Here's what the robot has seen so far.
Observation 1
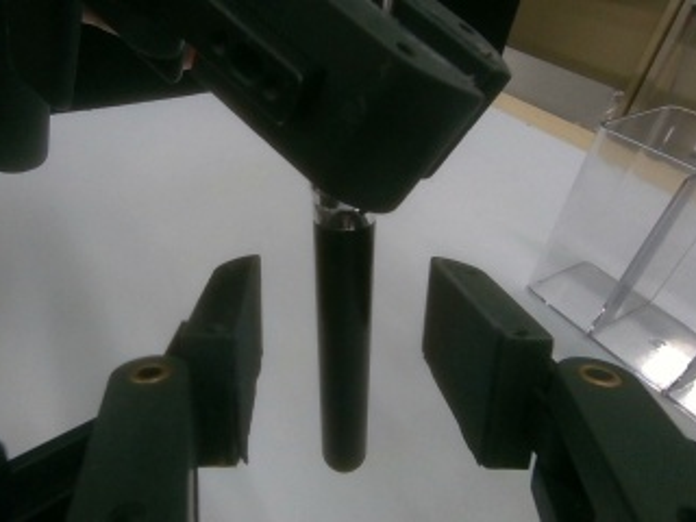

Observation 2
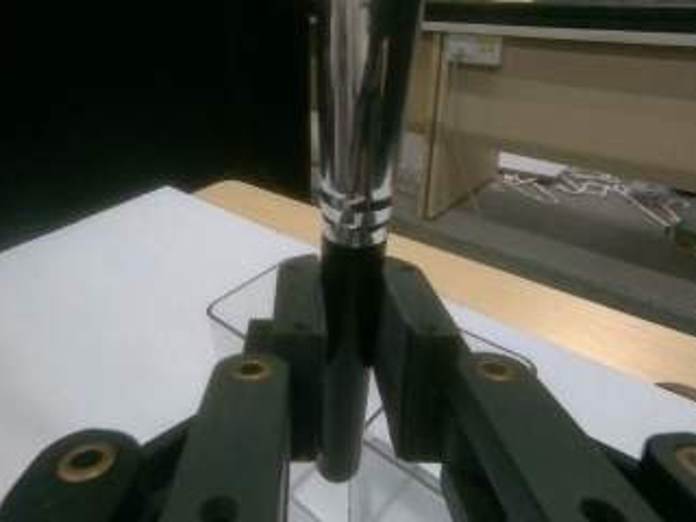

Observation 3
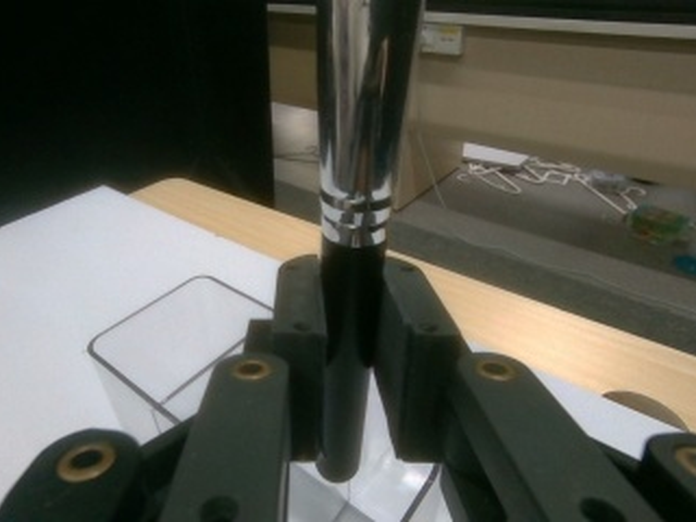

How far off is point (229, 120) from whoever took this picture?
128.4cm.

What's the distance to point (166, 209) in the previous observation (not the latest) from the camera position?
51.8cm.

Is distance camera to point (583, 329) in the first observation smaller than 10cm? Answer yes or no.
No.

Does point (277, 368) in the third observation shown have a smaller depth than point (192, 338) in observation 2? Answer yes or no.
Yes.

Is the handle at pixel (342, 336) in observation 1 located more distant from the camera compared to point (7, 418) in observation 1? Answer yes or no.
No.

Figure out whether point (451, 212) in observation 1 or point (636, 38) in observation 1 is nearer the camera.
Point (451, 212) in observation 1.

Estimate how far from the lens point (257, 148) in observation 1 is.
38.9cm.

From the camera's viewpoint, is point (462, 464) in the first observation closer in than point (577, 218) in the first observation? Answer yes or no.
Yes.

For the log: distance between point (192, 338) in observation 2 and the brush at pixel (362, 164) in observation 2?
31.0cm.

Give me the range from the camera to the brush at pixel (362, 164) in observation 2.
6.6cm.

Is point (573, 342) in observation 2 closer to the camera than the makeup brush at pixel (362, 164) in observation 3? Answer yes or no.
No.

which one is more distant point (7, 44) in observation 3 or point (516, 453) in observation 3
Point (7, 44) in observation 3.

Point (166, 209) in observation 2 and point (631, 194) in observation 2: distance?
210.4cm.

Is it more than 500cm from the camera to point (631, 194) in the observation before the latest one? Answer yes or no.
No.

